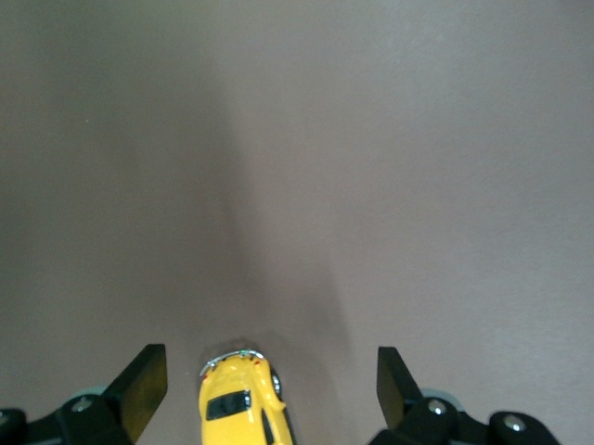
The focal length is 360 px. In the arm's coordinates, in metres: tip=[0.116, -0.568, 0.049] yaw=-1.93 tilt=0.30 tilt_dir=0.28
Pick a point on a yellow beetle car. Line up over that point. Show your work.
Yellow beetle car: pixel (242, 407)
Where the gripper would land: (298, 331)
Error right in the picture ≈ -0.025 m
Error up in the picture ≈ -0.034 m
Picture right, in the arm's axes = (cos(yaw), sin(yaw)) = (cos(-1.93), sin(-1.93)) = (-0.352, -0.936)
Picture up, in the arm's axes = (-sin(yaw), cos(yaw)) = (0.936, -0.352)
Move = error right × picture right + error up × picture up = -0.025 × (-0.352, -0.936) + (-0.034) × (0.936, -0.352) = (-0.023, 0.035) m
New position = tip + move = (0.116, -0.568) + (-0.023, 0.035) = (0.093, -0.533) m
Length of the move = √((-0.023)² + 0.035²) = 0.042 m
Already lined up (within 0.02 m)? 0.042 ≥ 0.02, so no
